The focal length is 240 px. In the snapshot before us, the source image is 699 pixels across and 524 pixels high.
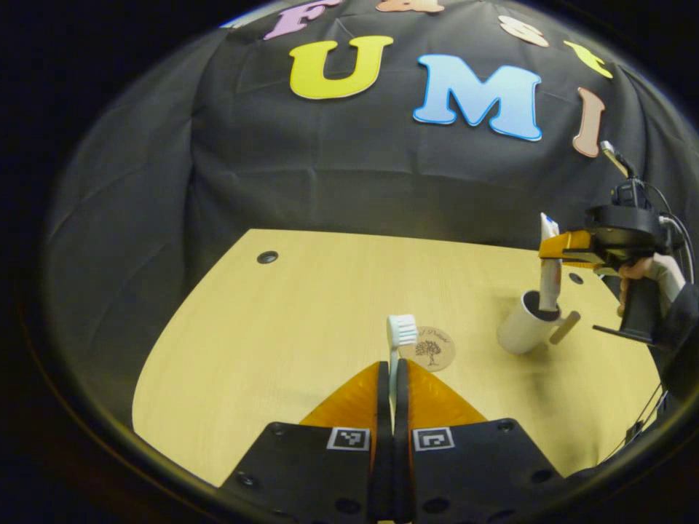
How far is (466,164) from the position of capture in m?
0.59

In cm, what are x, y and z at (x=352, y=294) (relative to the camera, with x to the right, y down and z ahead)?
(0.6, 7.6, 48.0)

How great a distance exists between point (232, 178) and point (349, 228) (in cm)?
51.0

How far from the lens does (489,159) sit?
22.21 inches

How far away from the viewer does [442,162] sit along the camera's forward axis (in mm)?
611

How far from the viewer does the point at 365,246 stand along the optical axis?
0.65 metres

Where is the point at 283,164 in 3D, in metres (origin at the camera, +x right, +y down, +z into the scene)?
(-0.234, -0.366, 0.702)

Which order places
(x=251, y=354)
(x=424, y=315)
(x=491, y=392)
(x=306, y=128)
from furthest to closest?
(x=306, y=128) → (x=424, y=315) → (x=251, y=354) → (x=491, y=392)

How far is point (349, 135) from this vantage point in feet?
2.04

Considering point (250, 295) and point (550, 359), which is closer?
point (550, 359)

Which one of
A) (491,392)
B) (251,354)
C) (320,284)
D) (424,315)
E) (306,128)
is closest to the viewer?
(491,392)

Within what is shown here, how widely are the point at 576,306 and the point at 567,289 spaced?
0.270 ft

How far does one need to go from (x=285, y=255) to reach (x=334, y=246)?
0.14 meters

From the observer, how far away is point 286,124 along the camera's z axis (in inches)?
24.69

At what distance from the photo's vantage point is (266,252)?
63.1 centimetres

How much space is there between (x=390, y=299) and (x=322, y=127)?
0.61m

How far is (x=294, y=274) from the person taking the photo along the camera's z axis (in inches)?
21.34

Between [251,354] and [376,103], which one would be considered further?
[376,103]

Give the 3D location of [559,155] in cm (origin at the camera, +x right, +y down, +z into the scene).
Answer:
(69.2, -44.1, 46.9)

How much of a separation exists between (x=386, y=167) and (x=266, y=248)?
448 millimetres

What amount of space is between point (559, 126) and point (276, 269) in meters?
1.05

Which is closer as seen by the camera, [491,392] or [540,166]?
[491,392]

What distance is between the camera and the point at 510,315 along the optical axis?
1.079 feet
